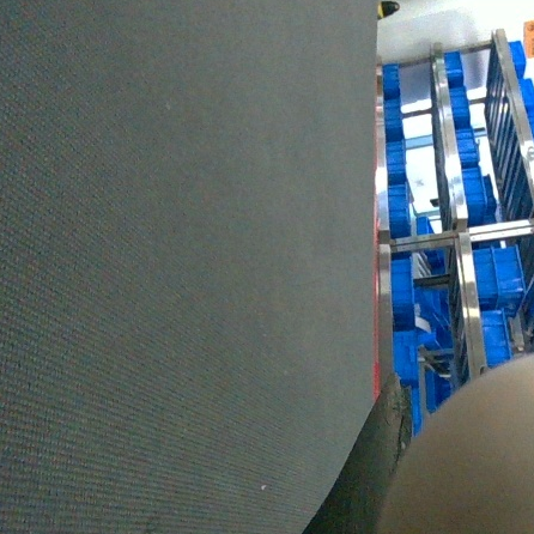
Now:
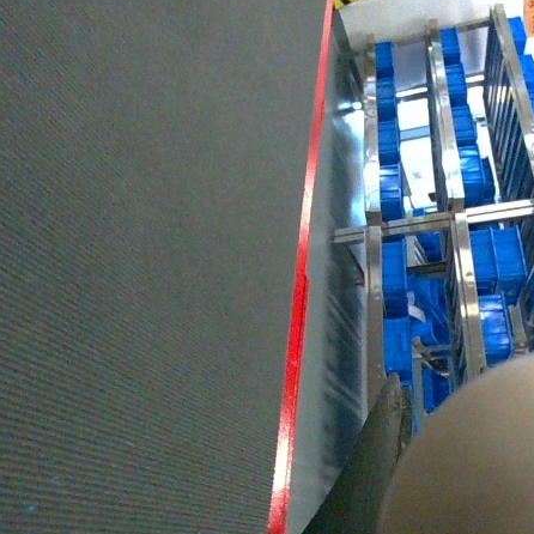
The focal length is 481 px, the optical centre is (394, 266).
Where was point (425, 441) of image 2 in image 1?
on the gripper
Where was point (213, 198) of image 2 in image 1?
[338, 334]
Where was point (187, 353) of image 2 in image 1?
[337, 435]
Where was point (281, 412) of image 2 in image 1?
hidden
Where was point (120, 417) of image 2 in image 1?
[322, 476]
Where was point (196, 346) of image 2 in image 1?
[340, 429]
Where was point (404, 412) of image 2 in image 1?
on the gripper
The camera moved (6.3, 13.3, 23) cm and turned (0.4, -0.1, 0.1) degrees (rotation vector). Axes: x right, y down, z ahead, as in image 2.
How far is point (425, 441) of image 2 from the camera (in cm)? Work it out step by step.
Same point in image 1: it moves with the camera, so can't triangulate
Depth ≈ 8.5 cm
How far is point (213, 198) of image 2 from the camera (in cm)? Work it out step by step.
Same point in image 1: (338, 334)
Lens distortion: small
Without the rotation = (338, 334) rotated by (-0.4, 0.1, -0.1) degrees = (339, 338)
Parallax in y = 338 − 198 = 140 px
Pixels from centre = 338 − 266 = 72 px
Depth = (focal length × move down − pixels from centre × move ahead) ÷ parallax = (481 × 13.3 − 72 × 23) ÷ 140 = (6397.3 − 1656) ÷ 140 = 4741.3 ÷ 140 = 33.9 cm
